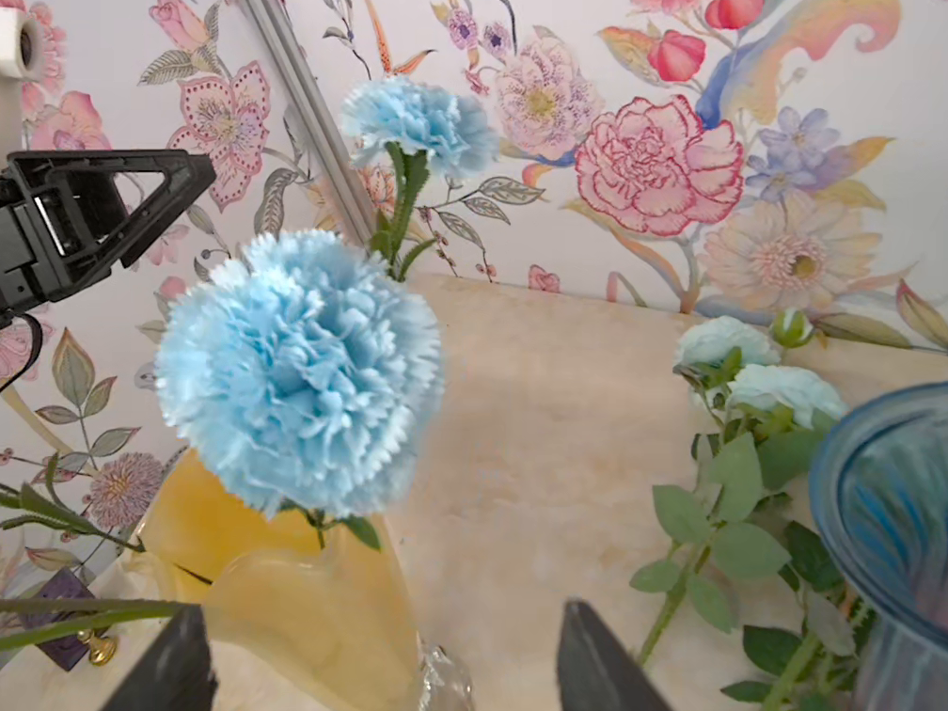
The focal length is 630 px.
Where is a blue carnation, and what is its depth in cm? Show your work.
Pixel: (298, 357)
Edge pixels: (212, 272), (409, 485)
Apparent span = √((409 - 212)² + (485 - 272)²) = 290 px
Real span ≈ 8.1 cm
Depth = focal length · real span / apparent span = 630 · 8.1 / 290 = 17.6 cm
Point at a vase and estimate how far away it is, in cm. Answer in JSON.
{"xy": [298, 592], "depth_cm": 30.1}
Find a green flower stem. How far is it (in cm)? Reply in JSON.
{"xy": [812, 644], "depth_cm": 34.3}
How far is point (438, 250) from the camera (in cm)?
86.4
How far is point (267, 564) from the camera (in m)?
0.288
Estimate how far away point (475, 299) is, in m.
0.807
